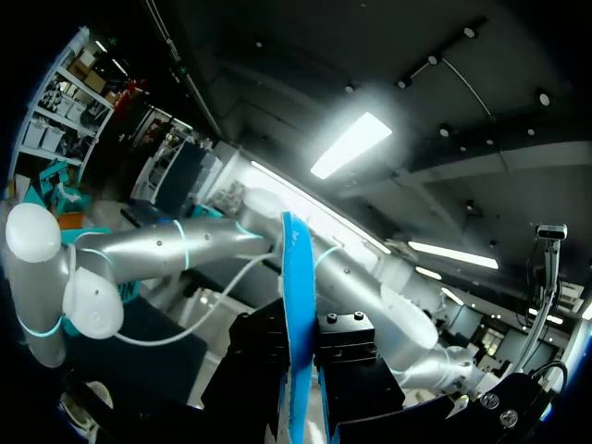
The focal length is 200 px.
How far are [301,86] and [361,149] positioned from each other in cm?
136.6

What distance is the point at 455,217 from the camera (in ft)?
9.304

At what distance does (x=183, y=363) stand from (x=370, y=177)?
3841mm

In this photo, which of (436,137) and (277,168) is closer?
(436,137)

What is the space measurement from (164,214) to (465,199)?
4.232m

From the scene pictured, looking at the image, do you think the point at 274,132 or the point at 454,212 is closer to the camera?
the point at 454,212

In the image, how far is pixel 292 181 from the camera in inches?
199.42

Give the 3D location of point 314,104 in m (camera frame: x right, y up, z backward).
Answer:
(0.214, 1.936, -2.662)

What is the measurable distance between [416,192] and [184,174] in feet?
11.737

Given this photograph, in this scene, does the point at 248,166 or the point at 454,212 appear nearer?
the point at 454,212

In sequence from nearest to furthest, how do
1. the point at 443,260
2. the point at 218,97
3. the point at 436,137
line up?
the point at 436,137, the point at 218,97, the point at 443,260

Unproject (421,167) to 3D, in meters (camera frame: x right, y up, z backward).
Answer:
(1.665, 0.825, -2.263)

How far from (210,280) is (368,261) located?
15.600 feet

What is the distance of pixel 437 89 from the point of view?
1241 millimetres

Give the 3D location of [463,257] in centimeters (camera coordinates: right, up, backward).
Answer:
(375.5, -70.1, -333.0)

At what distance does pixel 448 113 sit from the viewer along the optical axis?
1.407 meters

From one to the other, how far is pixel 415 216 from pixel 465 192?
152.2 centimetres

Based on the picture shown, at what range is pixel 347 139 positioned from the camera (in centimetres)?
229.5

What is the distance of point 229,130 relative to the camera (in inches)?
183.81

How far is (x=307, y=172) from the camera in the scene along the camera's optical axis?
5097 millimetres

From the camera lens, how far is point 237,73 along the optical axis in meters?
2.638

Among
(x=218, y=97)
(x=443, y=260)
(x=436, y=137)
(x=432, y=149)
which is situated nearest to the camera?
(x=436, y=137)

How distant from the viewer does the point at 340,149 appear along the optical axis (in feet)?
8.496
